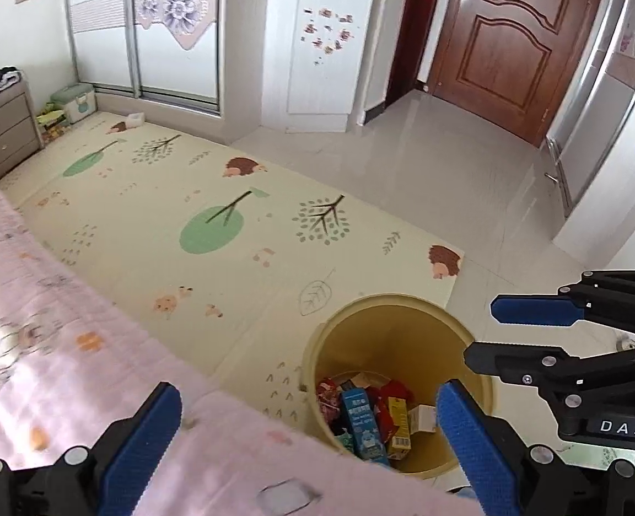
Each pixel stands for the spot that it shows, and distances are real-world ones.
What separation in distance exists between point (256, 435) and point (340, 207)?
3.199ft

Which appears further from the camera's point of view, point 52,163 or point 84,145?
point 84,145

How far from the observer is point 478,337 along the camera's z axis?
2.720 ft

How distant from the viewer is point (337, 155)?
4.366ft

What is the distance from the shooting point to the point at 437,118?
1.852m

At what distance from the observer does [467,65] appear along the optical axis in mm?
1885

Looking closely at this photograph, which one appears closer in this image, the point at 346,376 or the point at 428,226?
the point at 346,376

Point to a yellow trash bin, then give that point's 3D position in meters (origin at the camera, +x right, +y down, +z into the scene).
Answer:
[396,327], at (0.136, 0.118, 0.562)

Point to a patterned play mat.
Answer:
(220, 211)

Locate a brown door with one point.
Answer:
(517,19)

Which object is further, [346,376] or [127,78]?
[127,78]

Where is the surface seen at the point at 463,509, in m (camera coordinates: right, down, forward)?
(0.079, 0.130, 0.131)

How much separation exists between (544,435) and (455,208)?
2.817 feet

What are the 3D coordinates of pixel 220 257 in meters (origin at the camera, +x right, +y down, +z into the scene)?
(-0.258, -0.005, 0.879)

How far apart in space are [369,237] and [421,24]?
1.692 meters

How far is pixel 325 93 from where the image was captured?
1.304m

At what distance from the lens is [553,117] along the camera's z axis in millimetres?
1761

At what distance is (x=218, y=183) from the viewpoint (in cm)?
109.4

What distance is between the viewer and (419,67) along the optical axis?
2.058 m

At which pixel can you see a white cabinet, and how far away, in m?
(319, 41), 1.122 m

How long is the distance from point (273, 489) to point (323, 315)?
0.685 meters

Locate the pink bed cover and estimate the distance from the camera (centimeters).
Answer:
[32, 344], 13.8 centimeters
